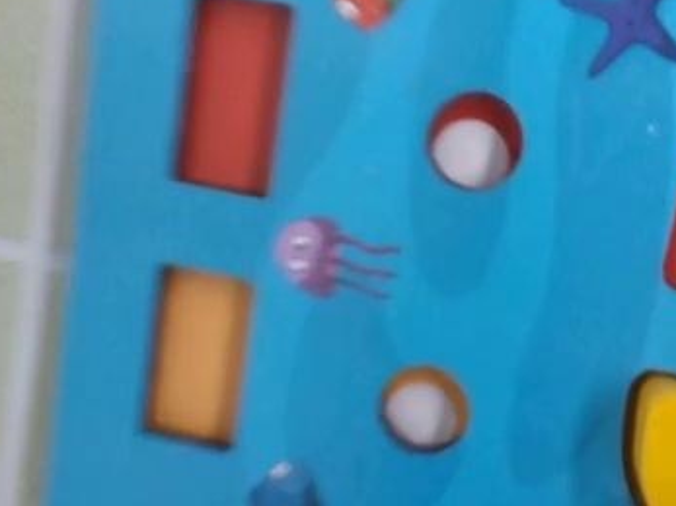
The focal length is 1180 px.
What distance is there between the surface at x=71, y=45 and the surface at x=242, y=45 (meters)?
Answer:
0.029 meters
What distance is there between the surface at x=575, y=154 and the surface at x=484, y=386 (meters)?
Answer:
0.034 meters
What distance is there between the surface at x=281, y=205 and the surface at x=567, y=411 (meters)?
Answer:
0.048 meters
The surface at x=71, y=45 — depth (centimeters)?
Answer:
17.7 centimeters
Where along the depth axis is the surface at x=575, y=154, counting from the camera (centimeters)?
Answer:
15.4 centimeters
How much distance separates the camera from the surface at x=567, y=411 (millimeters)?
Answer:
159 millimeters
